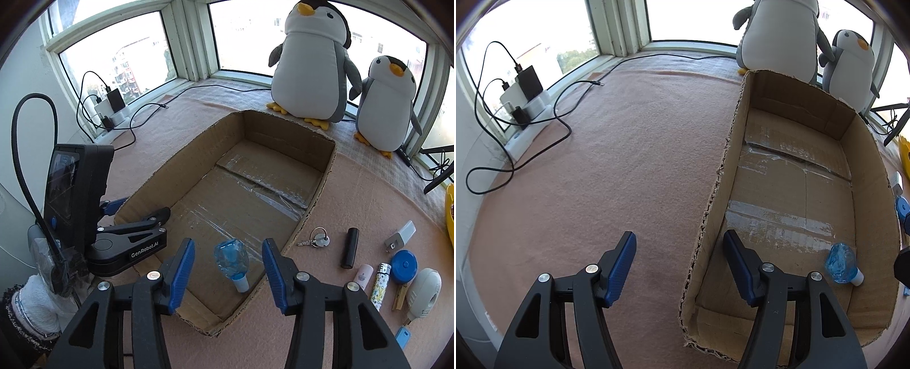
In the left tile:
How wide should I open the fingers to get around the small blue bottle located at (231, 259)? Round it.
About 3 centimeters

The black cylinder located at (350, 248) or the small blue bottle located at (231, 259): which one is nearer the camera?
The small blue bottle

The small blue bottle located at (231, 259) and the black cylinder located at (350, 248): distance? Round it.
About 15 centimeters

